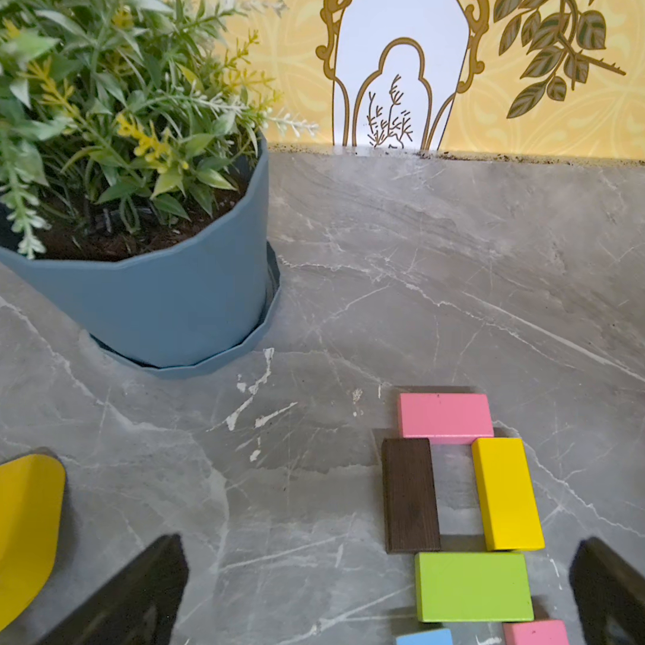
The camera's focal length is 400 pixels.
How long is the green block in reality? Answer: roughly 6.1 centimeters
